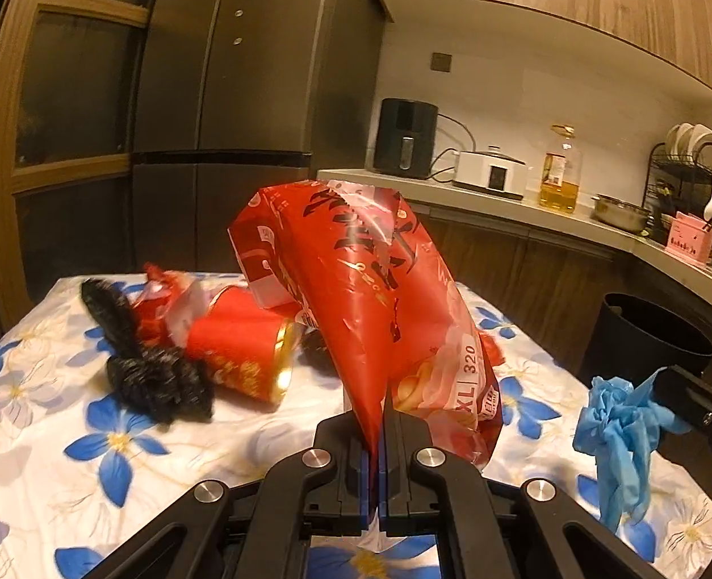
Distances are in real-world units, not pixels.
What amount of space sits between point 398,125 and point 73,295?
3.794 ft

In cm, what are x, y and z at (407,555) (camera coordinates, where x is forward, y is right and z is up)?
(16.8, 3.0, -16.3)

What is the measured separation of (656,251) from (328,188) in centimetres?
95.1

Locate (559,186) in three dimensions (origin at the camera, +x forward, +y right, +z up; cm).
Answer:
(111.8, 75.6, 39.7)

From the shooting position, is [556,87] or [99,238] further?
[556,87]

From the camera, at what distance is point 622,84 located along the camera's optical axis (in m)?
1.05

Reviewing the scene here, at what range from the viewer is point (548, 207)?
1.16 m

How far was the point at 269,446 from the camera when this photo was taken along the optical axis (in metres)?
0.24

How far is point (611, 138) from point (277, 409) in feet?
5.56

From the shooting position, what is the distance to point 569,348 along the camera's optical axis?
3.223 feet

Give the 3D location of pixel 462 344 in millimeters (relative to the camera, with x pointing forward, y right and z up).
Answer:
(124, 39, -20)

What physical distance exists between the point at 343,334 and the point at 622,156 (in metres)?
1.73

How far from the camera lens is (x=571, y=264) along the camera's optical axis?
905 millimetres

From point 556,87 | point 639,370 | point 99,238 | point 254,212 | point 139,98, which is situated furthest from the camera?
point 556,87

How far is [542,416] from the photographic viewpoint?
11.81 inches

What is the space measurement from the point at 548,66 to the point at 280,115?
47.18 inches

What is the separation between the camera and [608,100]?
1.10m

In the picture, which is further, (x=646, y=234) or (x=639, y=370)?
(x=646, y=234)

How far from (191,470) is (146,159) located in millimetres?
1205

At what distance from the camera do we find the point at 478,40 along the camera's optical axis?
119.3 centimetres

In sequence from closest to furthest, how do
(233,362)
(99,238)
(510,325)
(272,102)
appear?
(233,362) < (510,325) < (272,102) < (99,238)

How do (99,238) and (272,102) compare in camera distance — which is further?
(99,238)

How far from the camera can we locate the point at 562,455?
24.9 centimetres
